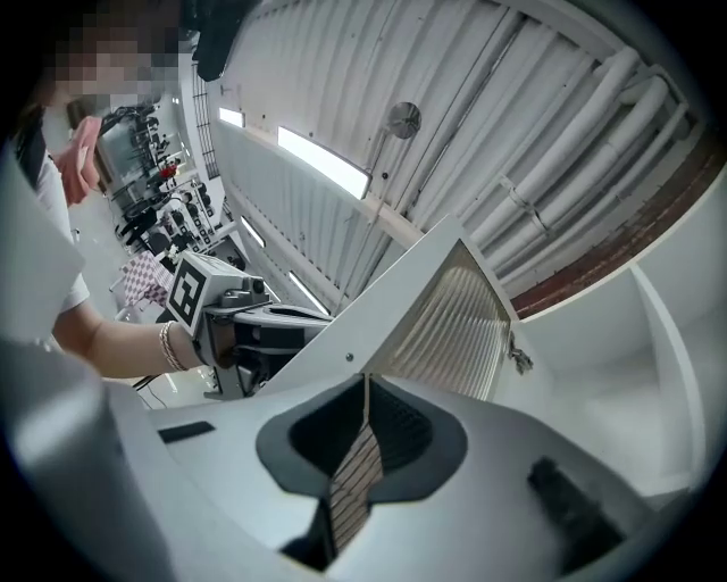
Question: please estimate depth for the point at (334, 249)
Answer in m. Leave out the unit.
Answer: 2.53

Question: Work out how far the point at (334, 249) is from the point at (361, 244). Answer in m. Leave out the unit.
Answer: 0.63

Question: Can you tell me which is farther away, the point at (456, 184) or the point at (303, 183)?
Answer: point at (303, 183)

Question: Tell me if the point at (498, 200) is nearer to the camera than 0.66m. Yes or no?
Answer: No.

Question: How far back from the lens is the point at (498, 186)? Answer in m. Leave out the unit.
Answer: 0.86

Question: What's the depth to the point at (230, 242)? Answer in m. Leave out the unit.
Answer: 4.48

Question: Give me the range from the camera to the point at (361, 244). Answer in m. Leave out the unit.
Answer: 2.07

